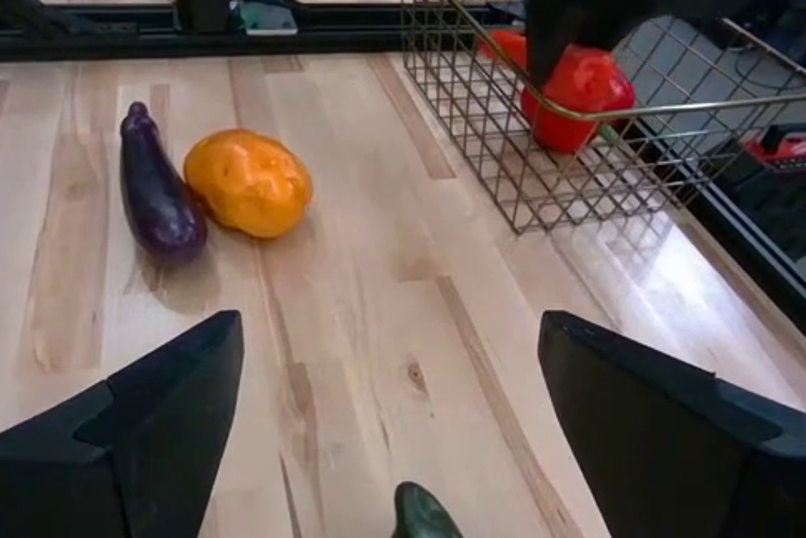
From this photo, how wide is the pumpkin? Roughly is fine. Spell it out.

Sixty-three millimetres

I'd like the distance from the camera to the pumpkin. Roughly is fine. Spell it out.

Three hundred thirty-seven millimetres

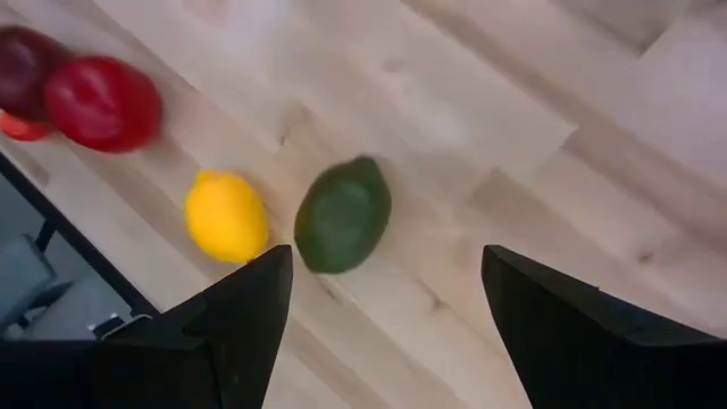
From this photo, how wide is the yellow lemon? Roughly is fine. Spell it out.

Fifty-one millimetres

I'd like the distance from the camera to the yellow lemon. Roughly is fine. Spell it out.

Two hundred thirty-six millimetres

